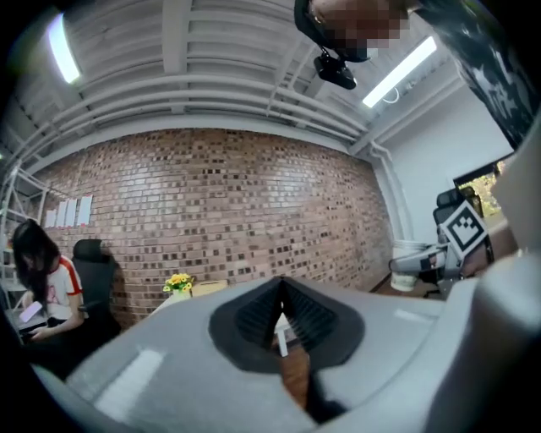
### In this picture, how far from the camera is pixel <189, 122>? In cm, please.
97 centimeters

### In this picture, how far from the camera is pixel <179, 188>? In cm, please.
83 centimeters

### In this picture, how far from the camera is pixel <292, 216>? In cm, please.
111 centimeters

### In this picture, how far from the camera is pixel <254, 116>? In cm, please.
124 centimeters

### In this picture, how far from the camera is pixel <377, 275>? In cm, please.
133 centimeters

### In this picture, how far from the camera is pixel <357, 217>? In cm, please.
143 centimeters

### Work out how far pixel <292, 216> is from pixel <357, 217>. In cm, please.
94 centimeters

